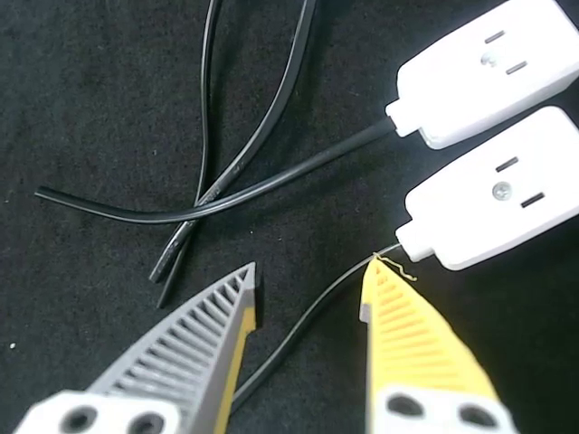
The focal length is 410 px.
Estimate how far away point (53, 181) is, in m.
0.185
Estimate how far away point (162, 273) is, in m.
0.164
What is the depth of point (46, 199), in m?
0.185
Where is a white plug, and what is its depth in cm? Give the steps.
Location: (513, 58)
Edges: (458, 29), (508, 119)
Size in the image = sqrt((508 - 458)^2 + (119 - 29)^2) = 103 px
Physical size ≈ 3.2 cm
Depth = focal length * physical size / size in the image = 410 * 3.2 / 103 = 12.7 cm
